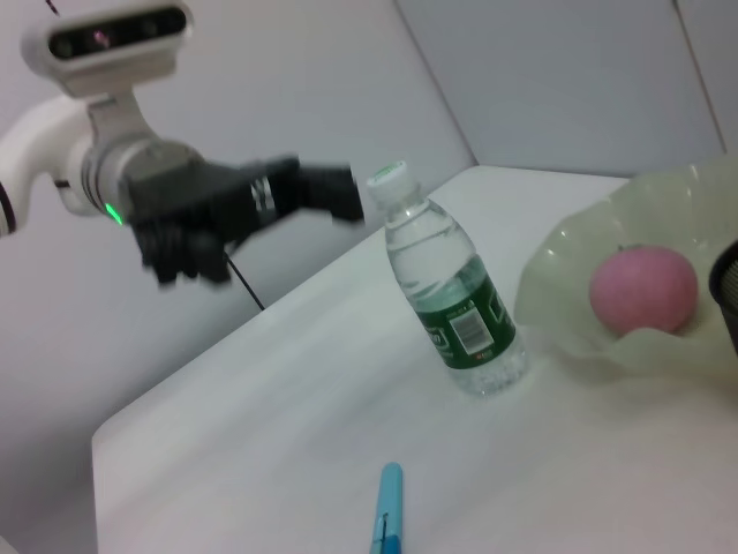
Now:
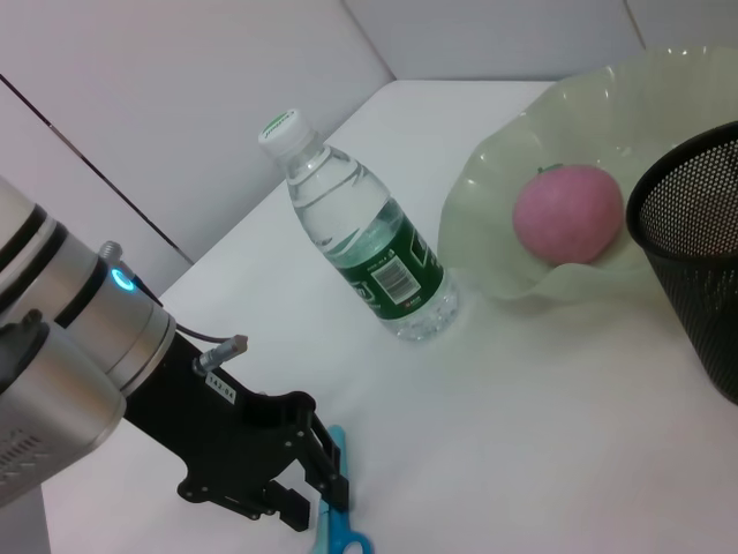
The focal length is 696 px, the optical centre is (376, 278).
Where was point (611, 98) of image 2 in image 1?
[693, 194]
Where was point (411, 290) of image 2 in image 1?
[484, 343]
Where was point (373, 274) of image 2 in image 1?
[451, 321]
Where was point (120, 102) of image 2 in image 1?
[227, 152]
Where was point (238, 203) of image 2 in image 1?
[314, 258]
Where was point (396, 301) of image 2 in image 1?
[468, 352]
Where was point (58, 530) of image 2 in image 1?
[107, 534]
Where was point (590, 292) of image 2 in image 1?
[661, 363]
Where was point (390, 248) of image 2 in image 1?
[471, 299]
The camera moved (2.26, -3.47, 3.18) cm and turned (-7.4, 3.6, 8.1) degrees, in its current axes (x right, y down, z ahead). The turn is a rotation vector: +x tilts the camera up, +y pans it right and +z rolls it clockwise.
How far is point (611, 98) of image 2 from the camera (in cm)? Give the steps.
Match in image 1: (693, 194)
Lens distortion: small
With the camera's turn undone = (693, 194) rotated by (7.4, -3.6, -8.1) degrees = (629, 63)
Shift in y = 63 - 98 = -35 px
Pixels from centre = 63 - 278 = -215 px
Depth = (focal length * move down - pixels from centre * move ahead) / shift = (696 * (-3.47) - (-215) * 3.18) / (-35) = (-2415.12 - (-683.7)) / (-35) = -1731.42 / (-35) = 49.5 cm
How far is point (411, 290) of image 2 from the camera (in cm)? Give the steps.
Match in image 1: (484, 343)
Lens distortion: small
With the camera's turn undone = (484, 343) rotated by (7.4, -3.6, -8.1) degrees = (441, 240)
Shift in y = 240 - 290 = -50 px
Pixels from centre = 240 - 278 = -38 px
Depth = (focal length * move down - pixels from centre * move ahead) / shift = (696 * (-3.47) - (-38) * 3.18) / (-50) = (-2415.12 - (-120.84)) / (-50) = -2294.28 / (-50) = 45.9 cm
